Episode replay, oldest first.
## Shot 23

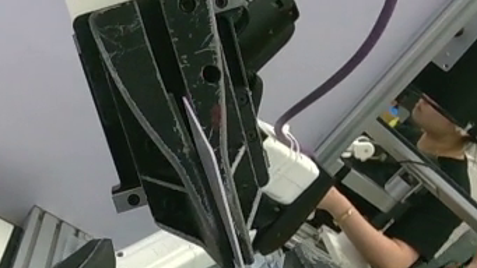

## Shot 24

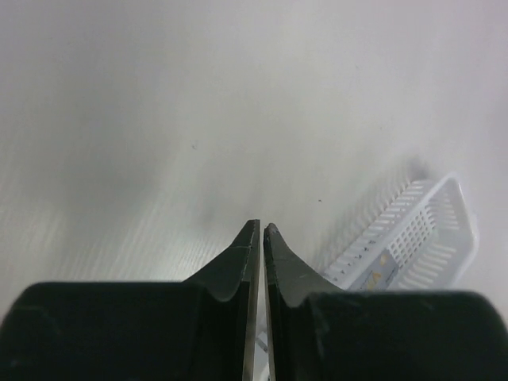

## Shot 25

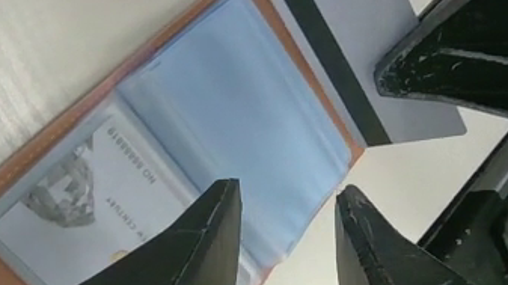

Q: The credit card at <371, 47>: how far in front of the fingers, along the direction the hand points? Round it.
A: approximately 9 cm
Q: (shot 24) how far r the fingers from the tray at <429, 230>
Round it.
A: approximately 28 cm
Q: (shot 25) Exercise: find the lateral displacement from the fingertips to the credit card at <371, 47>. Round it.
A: right by 3 cm
